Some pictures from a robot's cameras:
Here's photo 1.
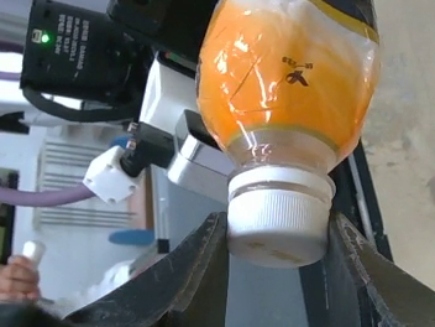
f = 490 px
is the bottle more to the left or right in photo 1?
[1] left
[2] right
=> 2
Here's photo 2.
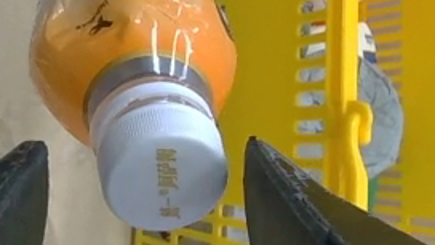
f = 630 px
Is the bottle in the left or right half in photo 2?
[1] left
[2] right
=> 1
